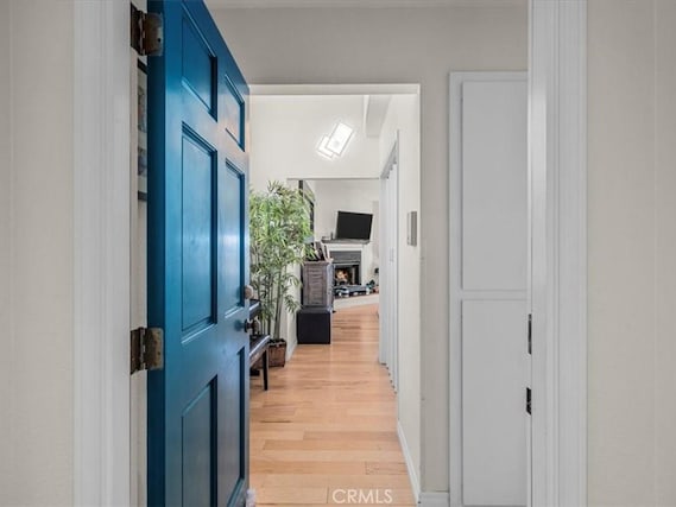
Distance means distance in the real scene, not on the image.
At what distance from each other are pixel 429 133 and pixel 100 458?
190 centimetres

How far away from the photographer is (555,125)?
1028 mm

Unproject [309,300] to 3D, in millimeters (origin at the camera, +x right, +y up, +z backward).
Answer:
(-378, -631, -6413)

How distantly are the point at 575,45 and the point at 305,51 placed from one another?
1.58 metres

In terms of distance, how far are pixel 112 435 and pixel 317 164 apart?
4564 mm

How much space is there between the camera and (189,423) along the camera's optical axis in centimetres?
140

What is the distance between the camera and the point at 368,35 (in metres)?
2.35

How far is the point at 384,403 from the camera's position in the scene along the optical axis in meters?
3.94

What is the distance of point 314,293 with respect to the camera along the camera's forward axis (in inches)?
250

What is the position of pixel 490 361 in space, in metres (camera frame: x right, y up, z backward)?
(0.73, -0.52, -2.31)

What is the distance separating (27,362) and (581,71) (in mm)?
1319

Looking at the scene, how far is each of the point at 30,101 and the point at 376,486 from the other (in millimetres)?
2365

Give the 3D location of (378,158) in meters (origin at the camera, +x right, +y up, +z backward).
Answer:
(0.46, 1.08, -5.47)

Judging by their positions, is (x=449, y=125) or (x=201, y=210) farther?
(x=449, y=125)

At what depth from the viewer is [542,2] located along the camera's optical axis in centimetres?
106

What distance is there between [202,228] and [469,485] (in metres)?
1.77

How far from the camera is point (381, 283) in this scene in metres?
5.21

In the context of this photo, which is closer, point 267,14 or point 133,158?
point 133,158

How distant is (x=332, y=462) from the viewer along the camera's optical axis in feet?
9.36

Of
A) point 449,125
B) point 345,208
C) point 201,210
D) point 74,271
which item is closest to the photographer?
point 74,271

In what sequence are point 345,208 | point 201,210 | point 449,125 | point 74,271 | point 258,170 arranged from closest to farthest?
point 74,271 < point 201,210 < point 449,125 < point 258,170 < point 345,208

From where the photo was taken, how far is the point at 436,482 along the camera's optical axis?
231 centimetres

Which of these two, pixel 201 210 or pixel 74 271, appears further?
pixel 201 210
